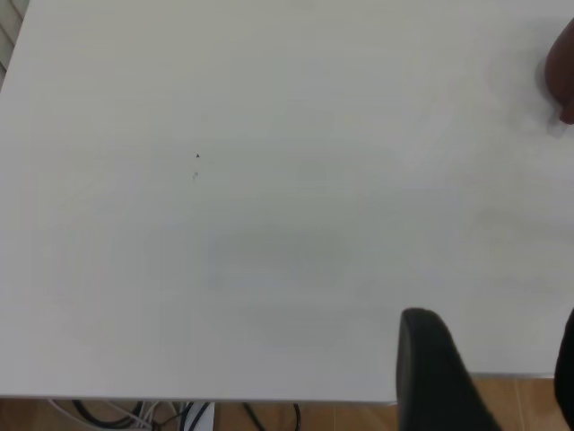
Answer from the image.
Prompt: checking depth order, pixel (529, 298) or pixel (447, 351) nearer the camera?
Response: Pixel (447, 351).

Prompt: depth from camera for pixel (415, 155)
Response: 560 mm.

Prompt: What depth would a depth sensor at the camera report for pixel (325, 285)?
Response: 500 mm.

Prompt: From where the camera sits, does pixel (37, 381) lie nearer than pixel (357, 80)? Answer yes or no.
Response: Yes.

Prompt: How far off is pixel (154, 363) from whoever took this picture?
Response: 472 mm.

Prompt: Estimate, in the real 3D scene, the distance from pixel (357, 80) to pixel (529, 298).
Response: 285 mm.

Prompt: Pixel (415, 155) and pixel (325, 285): distance?
Response: 169 mm.

